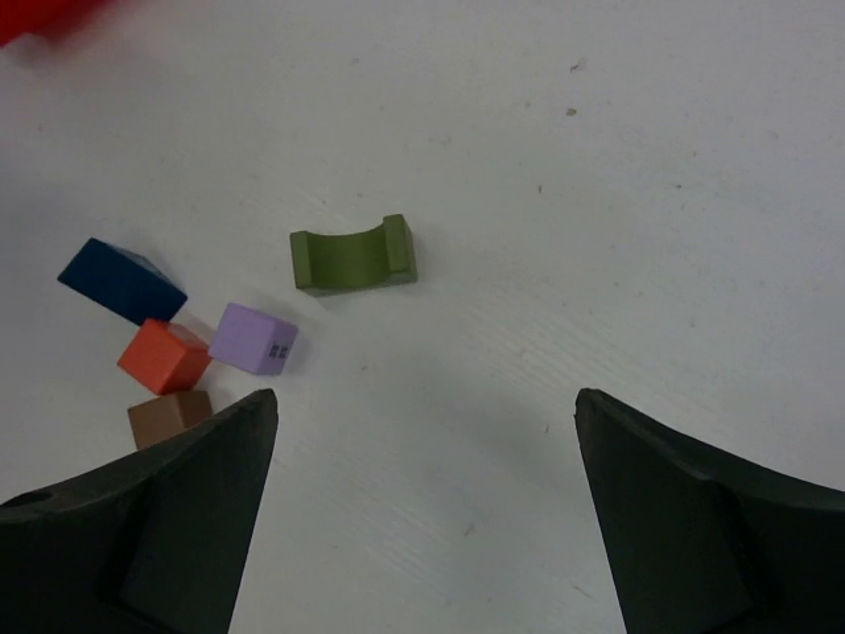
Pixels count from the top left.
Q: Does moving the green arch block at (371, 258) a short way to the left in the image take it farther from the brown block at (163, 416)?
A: no
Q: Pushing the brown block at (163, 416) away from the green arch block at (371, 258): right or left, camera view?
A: left
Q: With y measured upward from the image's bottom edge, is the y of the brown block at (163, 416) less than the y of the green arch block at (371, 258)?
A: yes
